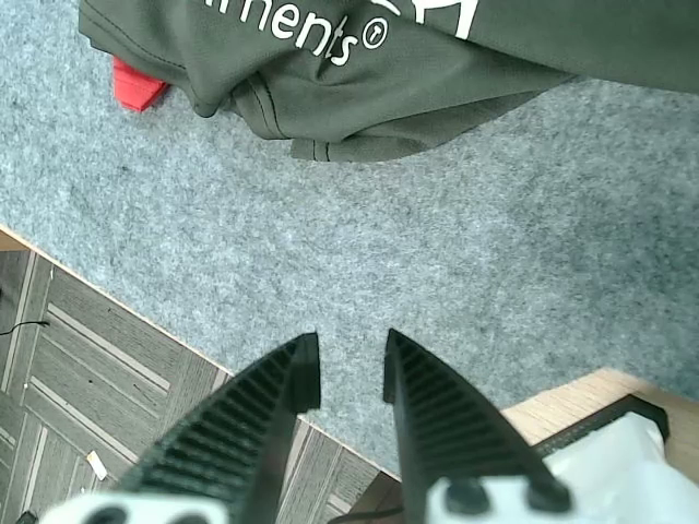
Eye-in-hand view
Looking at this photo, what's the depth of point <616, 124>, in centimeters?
About 18.5 centimeters.
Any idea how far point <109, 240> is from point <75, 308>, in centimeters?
About 104.2 centimeters.
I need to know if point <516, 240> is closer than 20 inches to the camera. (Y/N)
Y.
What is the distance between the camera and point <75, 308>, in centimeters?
About 119.3 centimeters.
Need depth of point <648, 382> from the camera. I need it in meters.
About 0.185 meters.
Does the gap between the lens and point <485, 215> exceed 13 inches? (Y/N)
N.
